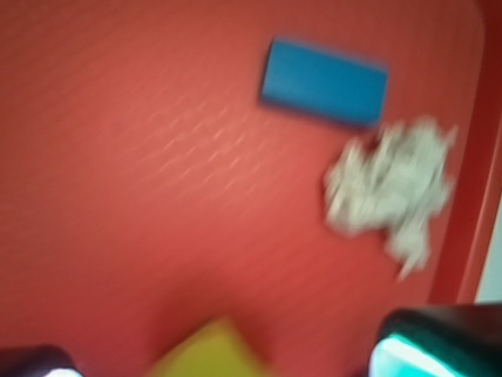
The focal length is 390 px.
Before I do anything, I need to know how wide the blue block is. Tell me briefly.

Edge to edge, the blue block spans 31 millimeters.

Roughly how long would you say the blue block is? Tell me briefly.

In real life, the blue block is about 62 millimeters long.

